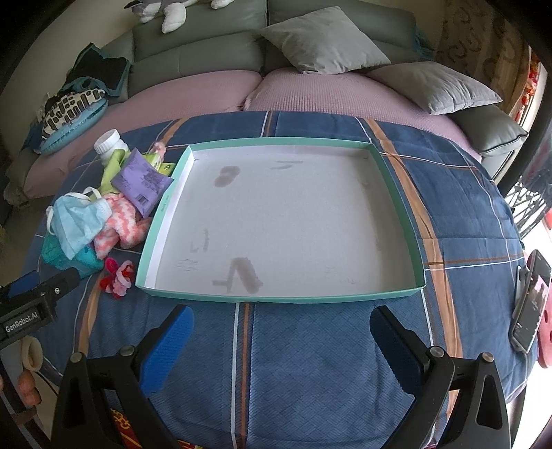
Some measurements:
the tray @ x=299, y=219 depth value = 0.245 metres
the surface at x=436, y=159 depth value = 0.313 metres
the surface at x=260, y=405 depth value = 0.145 metres
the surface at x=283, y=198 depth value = 0.262 metres
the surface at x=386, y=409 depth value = 0.133 metres
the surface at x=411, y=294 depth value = 0.186 metres
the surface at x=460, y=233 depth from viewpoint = 0.226 metres
